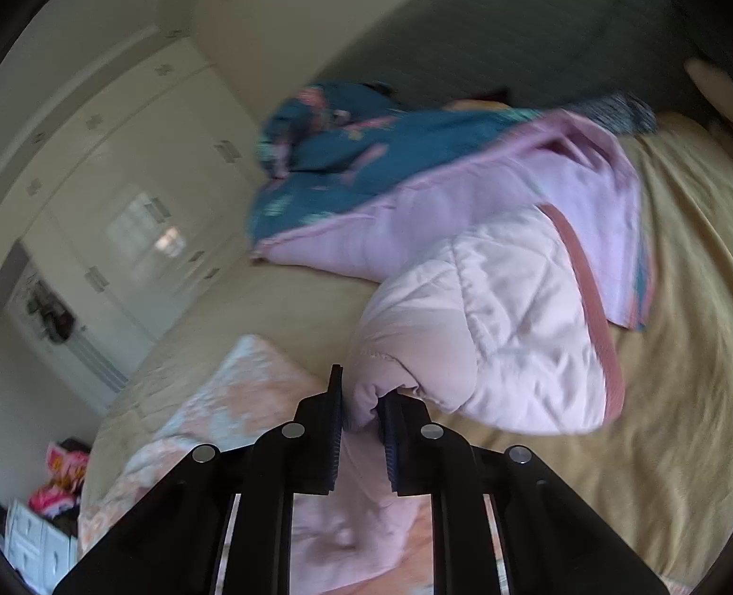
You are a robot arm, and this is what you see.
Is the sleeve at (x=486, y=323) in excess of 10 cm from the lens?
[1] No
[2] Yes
[2]
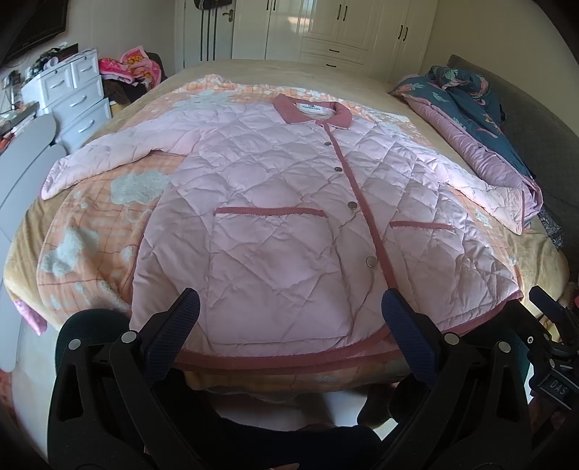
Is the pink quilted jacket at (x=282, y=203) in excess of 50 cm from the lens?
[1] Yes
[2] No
[2]
